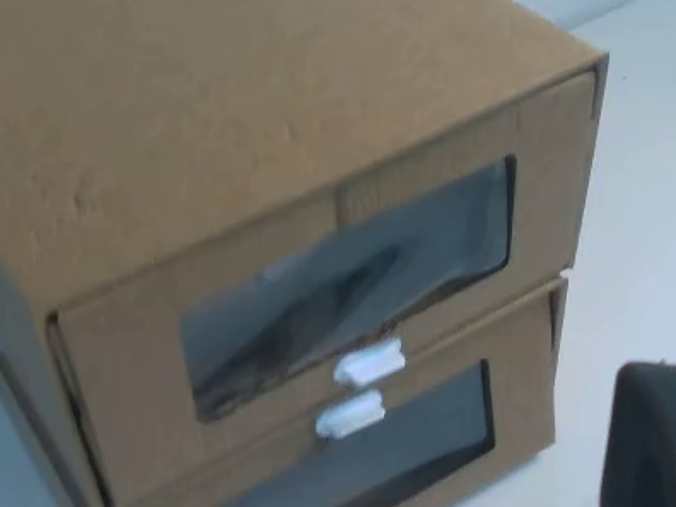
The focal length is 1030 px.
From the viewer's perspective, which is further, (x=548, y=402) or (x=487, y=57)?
(x=548, y=402)

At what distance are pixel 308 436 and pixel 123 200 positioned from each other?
0.480ft

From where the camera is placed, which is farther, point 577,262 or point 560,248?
point 577,262

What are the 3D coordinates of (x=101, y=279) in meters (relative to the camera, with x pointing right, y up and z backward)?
(-0.077, -0.008, -0.335)

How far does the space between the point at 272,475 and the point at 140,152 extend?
0.522 feet

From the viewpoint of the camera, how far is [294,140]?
1.259 ft

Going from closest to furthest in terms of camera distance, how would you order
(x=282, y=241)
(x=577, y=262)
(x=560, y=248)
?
(x=282, y=241) → (x=560, y=248) → (x=577, y=262)

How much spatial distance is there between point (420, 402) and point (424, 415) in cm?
1.2

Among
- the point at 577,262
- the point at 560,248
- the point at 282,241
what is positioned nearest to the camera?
the point at 282,241

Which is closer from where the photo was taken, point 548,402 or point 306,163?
point 306,163

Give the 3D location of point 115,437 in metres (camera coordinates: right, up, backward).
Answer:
(-0.081, -0.067, -0.375)

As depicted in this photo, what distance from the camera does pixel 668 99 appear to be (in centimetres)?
79.6

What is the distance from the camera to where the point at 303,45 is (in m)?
0.432

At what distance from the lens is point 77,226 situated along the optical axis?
35.4cm

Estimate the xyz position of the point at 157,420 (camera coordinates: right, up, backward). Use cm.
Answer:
(-6.7, -6.2, -38.4)

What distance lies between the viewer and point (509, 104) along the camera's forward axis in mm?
396

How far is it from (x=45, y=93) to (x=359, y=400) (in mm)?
186

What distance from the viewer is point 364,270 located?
1.373 feet

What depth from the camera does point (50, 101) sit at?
41.1 centimetres

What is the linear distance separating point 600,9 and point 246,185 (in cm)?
59.5

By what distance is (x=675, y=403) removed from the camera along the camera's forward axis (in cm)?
10.5

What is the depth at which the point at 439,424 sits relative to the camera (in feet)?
1.663

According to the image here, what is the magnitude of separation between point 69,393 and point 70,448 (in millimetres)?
42
